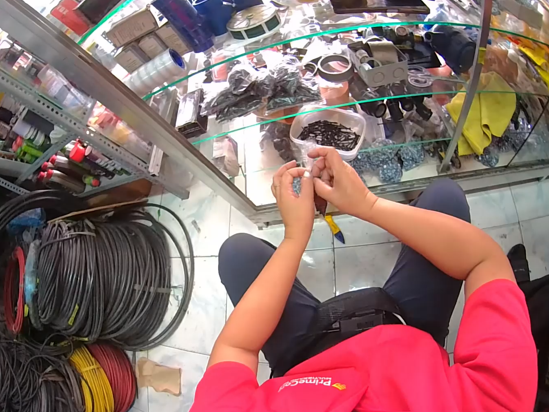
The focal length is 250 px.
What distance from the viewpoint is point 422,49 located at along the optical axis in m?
0.473

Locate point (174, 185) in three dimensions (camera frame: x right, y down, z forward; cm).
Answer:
(-48.3, -10.5, 115.6)

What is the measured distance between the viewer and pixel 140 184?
1.203m

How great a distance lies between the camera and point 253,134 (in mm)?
943

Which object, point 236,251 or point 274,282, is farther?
point 236,251

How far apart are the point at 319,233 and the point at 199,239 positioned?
522mm

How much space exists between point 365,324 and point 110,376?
1.109 metres

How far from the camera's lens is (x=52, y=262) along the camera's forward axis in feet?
2.026

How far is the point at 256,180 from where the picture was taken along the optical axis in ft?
2.959

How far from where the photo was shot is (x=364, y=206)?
14.79 inches

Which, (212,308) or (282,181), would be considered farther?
(212,308)

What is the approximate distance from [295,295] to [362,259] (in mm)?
449

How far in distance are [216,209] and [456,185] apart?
927mm

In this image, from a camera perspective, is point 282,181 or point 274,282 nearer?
point 274,282

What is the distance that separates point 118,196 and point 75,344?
2.696 feet

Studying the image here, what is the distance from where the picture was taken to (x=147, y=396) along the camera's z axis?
81.7 cm

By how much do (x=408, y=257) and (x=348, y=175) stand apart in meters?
0.200

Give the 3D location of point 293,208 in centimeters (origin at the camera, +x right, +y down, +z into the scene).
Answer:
(3.1, 0.3, 40.8)

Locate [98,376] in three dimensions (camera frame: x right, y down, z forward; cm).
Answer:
(-72.2, 73.1, 68.6)

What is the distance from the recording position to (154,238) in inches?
43.86

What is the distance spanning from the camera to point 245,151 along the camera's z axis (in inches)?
37.14
